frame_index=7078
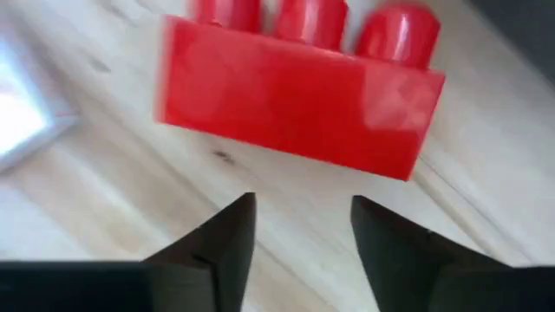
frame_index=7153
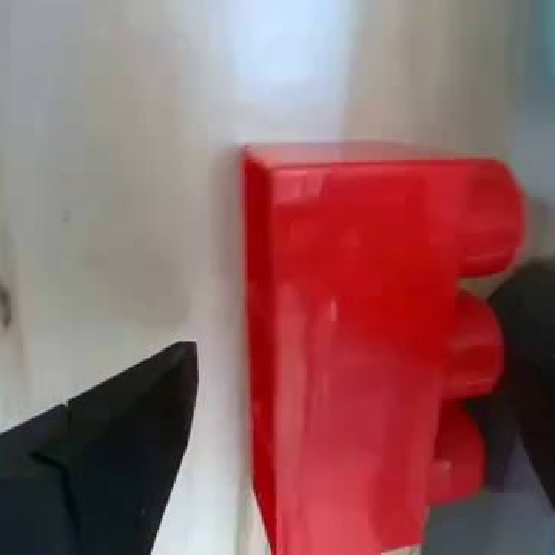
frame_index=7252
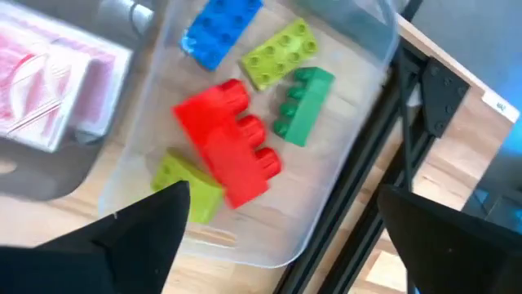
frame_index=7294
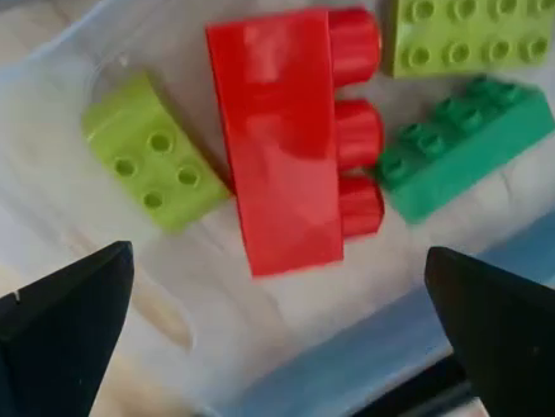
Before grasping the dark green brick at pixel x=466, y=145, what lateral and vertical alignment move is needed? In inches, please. 2.8 right and 0.7 up
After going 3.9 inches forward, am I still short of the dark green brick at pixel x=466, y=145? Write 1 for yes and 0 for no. 0
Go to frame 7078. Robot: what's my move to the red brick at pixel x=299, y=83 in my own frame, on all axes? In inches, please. 0.2 left, 1.8 up and 0.2 back
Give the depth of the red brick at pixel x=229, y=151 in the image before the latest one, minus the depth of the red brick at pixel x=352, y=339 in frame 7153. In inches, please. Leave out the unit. 4.4
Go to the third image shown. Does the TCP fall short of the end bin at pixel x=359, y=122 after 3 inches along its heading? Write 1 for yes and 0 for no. 1
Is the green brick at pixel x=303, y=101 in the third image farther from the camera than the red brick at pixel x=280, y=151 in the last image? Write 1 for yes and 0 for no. 1
